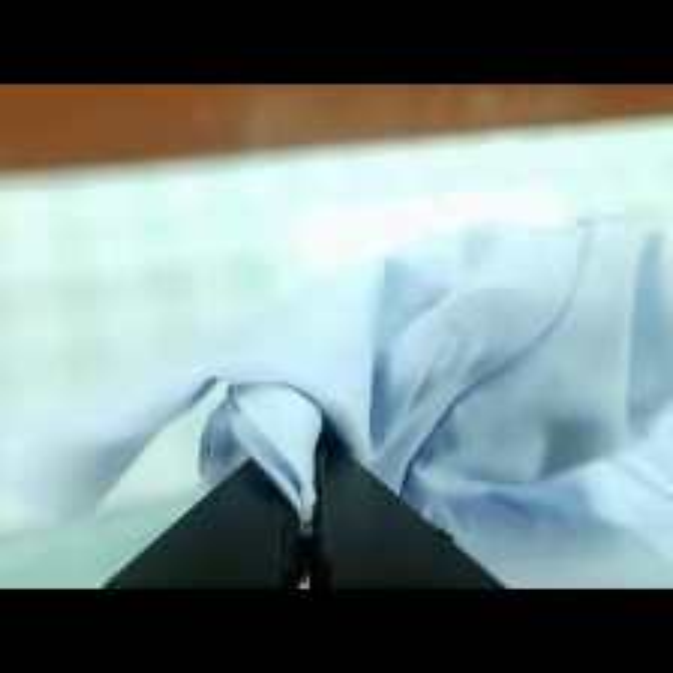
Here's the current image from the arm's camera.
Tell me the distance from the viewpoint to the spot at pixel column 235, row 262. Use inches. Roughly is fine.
27 in
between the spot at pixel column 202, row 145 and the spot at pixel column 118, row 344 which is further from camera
the spot at pixel column 202, row 145
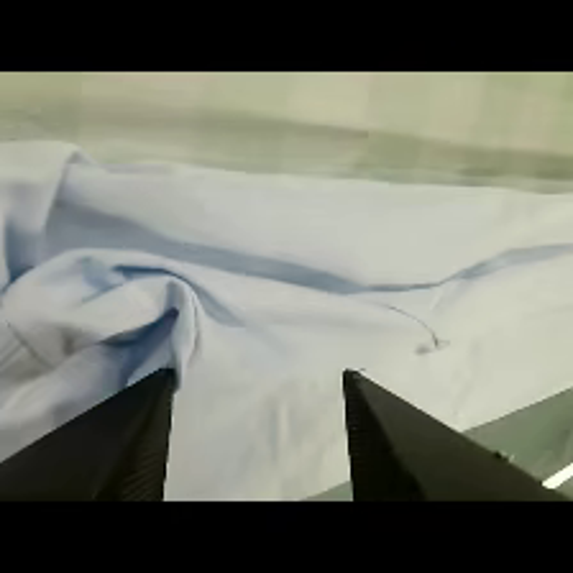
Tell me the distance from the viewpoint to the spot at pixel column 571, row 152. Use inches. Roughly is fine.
15 in
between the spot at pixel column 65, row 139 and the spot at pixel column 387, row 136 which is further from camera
the spot at pixel column 387, row 136
